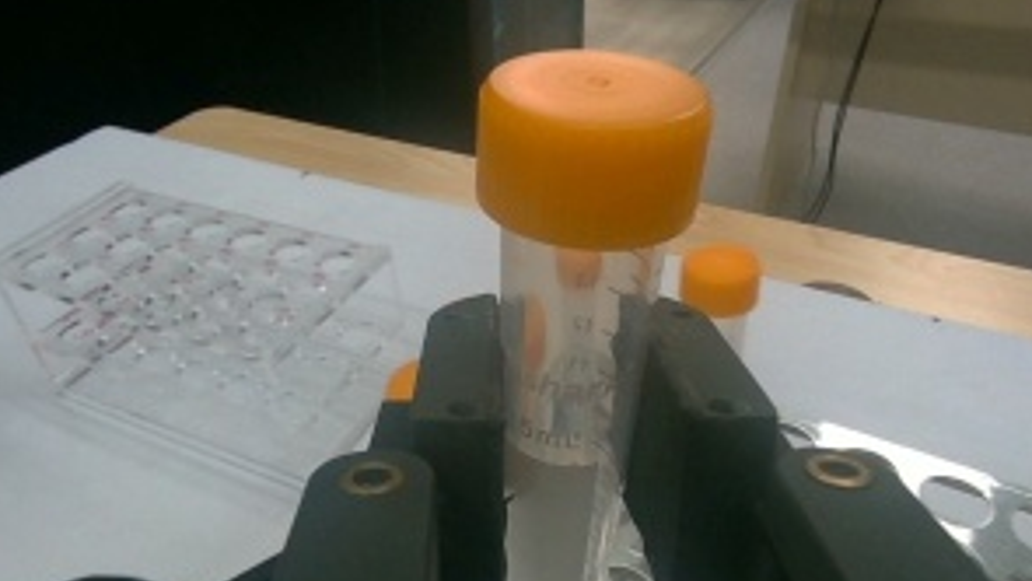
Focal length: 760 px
Width across the orange cap seen at x=722, y=271, please. Answer: 1.9 cm.
Could you estimate how far the orange cap seen at x=722, y=271 is from the camera? Answer: 19.8 cm.
